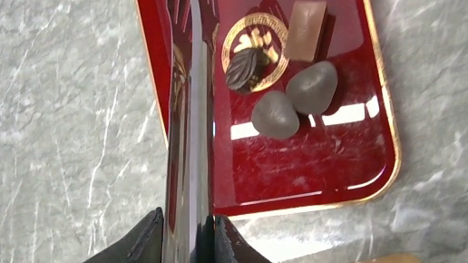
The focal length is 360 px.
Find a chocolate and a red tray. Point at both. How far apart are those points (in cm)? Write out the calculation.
Chocolate: at (308, 14), depth ≈ 22.5 cm
Red tray: at (341, 160), depth ≈ 24.1 cm
Offset in the image plane ≈ 9.6 cm
Depth offset = 24.1 - 22.5 = 1.6 cm
Total distance = √(offset in the image plane² + depth offset²) = √(9.6² + 1.6²) = 9.7 cm
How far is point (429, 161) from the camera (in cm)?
21.7
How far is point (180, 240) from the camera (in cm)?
13.8
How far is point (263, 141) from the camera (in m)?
0.270
